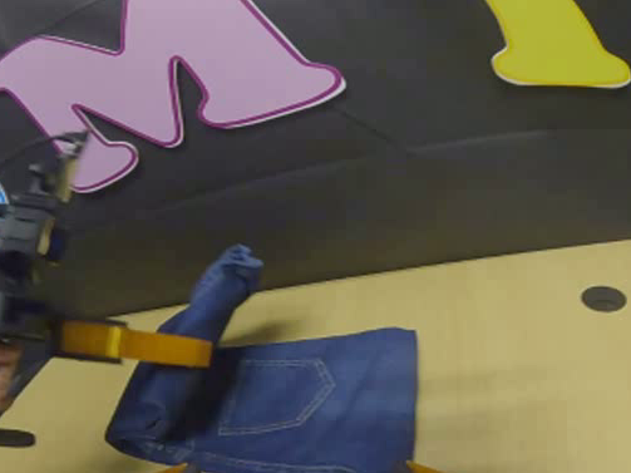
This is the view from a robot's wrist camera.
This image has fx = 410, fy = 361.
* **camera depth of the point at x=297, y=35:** 13.9 inches.
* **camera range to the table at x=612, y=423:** 8.7 inches.
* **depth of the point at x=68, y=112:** 15.9 inches.
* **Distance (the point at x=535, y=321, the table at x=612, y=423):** 6.3 inches.
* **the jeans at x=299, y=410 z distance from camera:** 13.3 inches.
